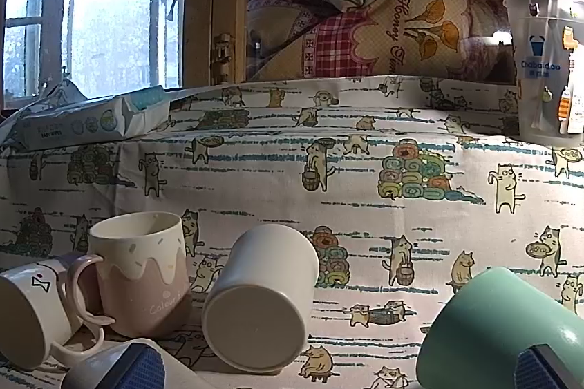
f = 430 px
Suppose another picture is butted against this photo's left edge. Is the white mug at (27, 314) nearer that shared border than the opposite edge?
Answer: yes
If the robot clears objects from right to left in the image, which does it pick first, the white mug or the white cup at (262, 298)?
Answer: the white cup
